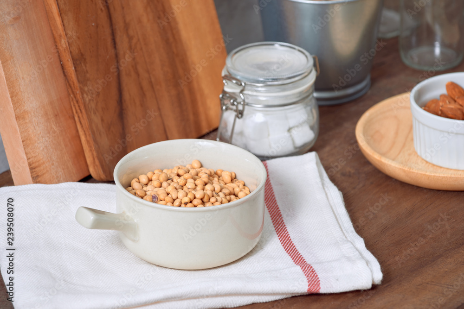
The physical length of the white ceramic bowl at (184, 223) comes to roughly 136mm.
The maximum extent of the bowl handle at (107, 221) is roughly 45mm.
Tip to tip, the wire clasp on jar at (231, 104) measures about 58mm.
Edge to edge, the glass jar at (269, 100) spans 84mm.
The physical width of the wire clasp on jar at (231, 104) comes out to 22mm.
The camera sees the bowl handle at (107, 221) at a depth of 520mm.
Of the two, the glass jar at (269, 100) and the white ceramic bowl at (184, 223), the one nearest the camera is the white ceramic bowl.
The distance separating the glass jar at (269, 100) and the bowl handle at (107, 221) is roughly 203mm.
